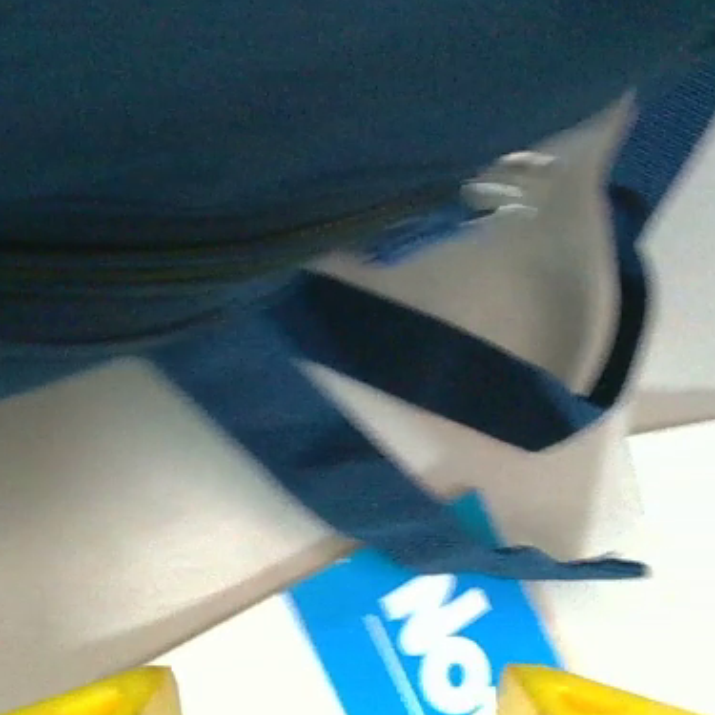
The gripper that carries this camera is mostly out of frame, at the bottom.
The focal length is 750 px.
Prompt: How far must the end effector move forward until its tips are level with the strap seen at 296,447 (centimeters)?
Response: About 8 cm

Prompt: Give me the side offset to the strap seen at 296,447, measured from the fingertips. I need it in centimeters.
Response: 1 cm left

